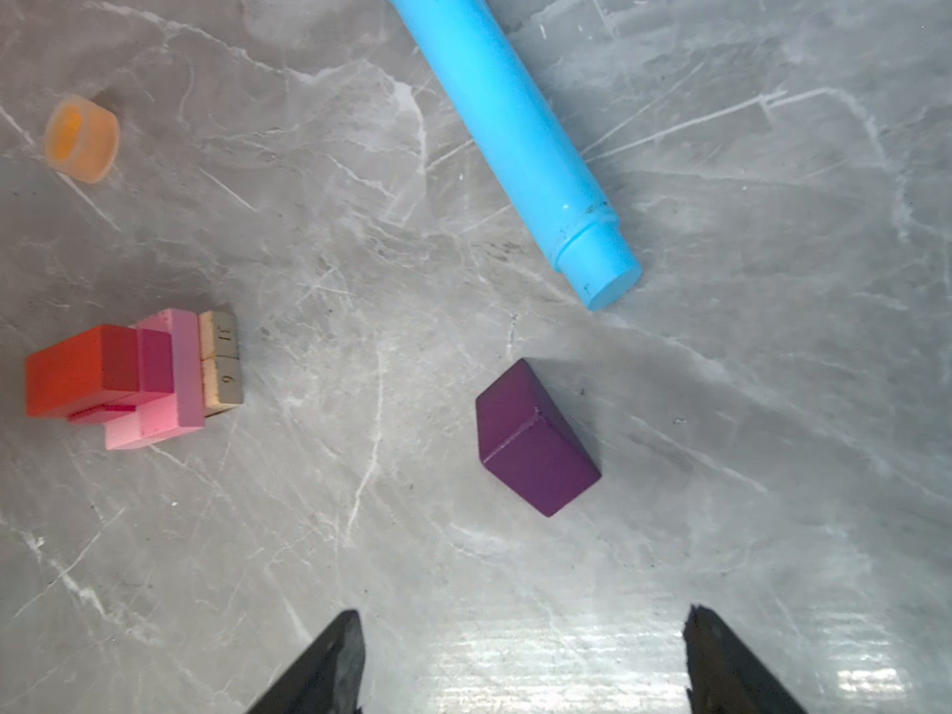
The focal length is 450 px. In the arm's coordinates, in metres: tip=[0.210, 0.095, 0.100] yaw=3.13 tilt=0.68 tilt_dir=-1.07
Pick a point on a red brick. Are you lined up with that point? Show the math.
Red brick: at (82, 368)
Going straight down, the gripper lands at: (605, 535)
Gap right in the picture ≈ -0.228 m
Gap up in the picture ≈ 0.067 m
Picture right, in the arm's axes = (cos(yaw), sin(yaw)) = (cos(3.13), sin(3.13)) = (-1.000, 0.012)
Picture up, in the arm's axes = (-sin(yaw), cos(yaw)) = (-0.012, -1.000)
Move = gap right × picture right + gap up × picture up = -0.228 × (-1.000, 0.012) + 0.067 × (-0.012, -1.000) = (0.227, -0.070) m
Goal = tip + move = (0.210, 0.095) + (0.227, -0.070) = (0.437, 0.025) m
Length of the move = √(0.227² + (-0.070)²) = 0.238 m
Lined up (within 0.02 m)? 0.238 ≥ 0.02, so no
